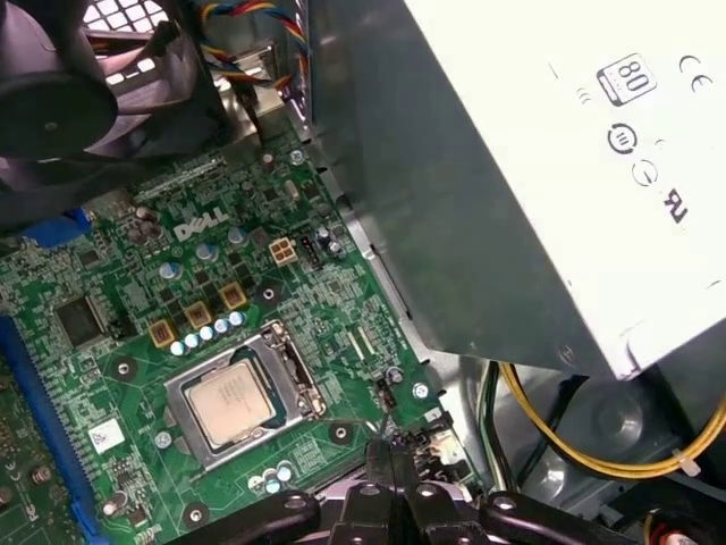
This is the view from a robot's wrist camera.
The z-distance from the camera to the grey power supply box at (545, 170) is 8.8cm.
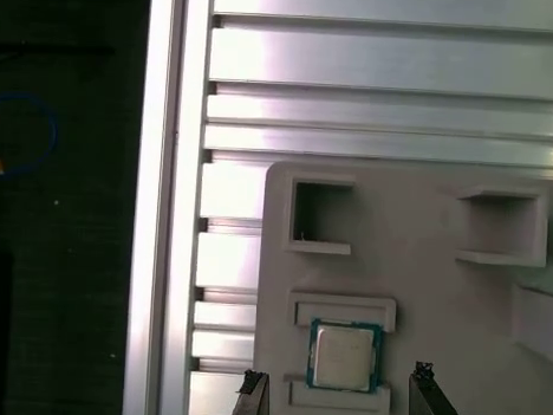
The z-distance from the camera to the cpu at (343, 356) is 24.4cm.
